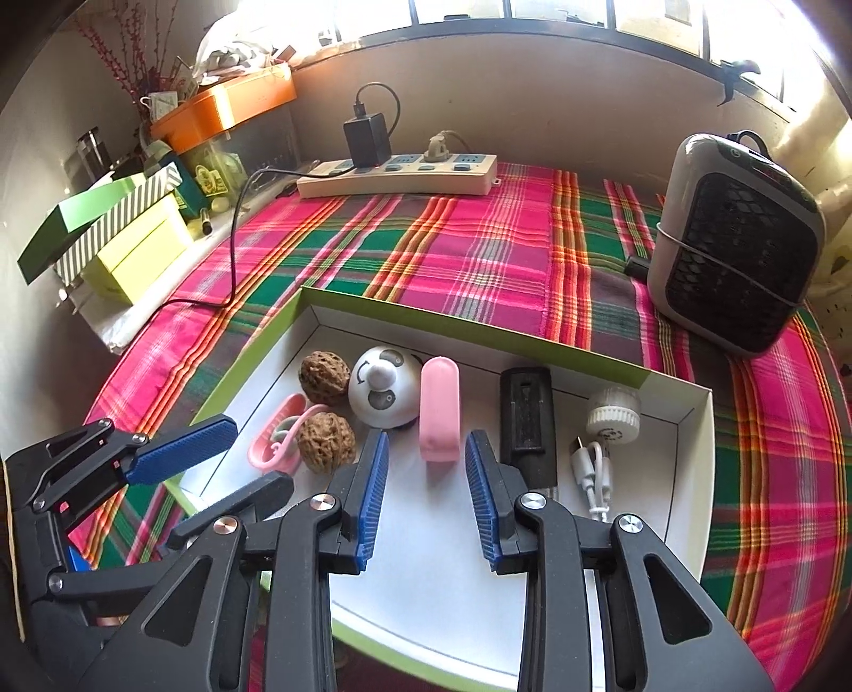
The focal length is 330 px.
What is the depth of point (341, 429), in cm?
14.6
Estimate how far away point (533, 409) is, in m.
0.137
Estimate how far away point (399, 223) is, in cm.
29.5
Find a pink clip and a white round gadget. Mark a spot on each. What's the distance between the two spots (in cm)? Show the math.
Pink clip: pixel (439, 378), depth ≈ 15.0 cm
White round gadget: pixel (613, 409), depth ≈ 12.5 cm
Difference in the image plane ≈ 7.7 cm
Depth difference = 15.0 - 12.5 = 2.5 cm
Straight-line distance = sqrt(difference in the image plane^2 + depth difference^2) = sqrt(7.7^2 + 2.5^2) = 8.1 cm
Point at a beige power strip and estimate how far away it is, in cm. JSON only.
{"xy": [466, 174], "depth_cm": 30.2}
